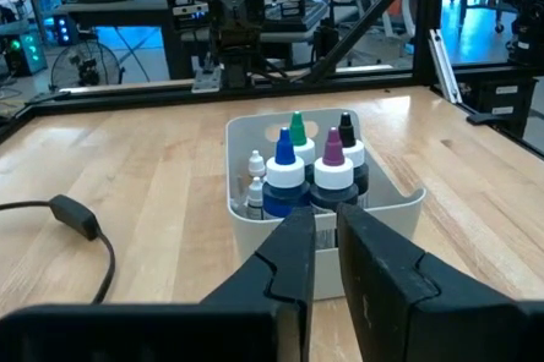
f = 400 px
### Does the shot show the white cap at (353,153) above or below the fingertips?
In the shot, the white cap at (353,153) is above the fingertips.

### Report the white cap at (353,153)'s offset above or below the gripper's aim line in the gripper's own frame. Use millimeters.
Move the gripper 49 millimeters down.

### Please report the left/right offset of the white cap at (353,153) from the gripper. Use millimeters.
Close to 39 millimeters to the right.

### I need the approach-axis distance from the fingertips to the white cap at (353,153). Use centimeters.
17.4 centimeters ahead.

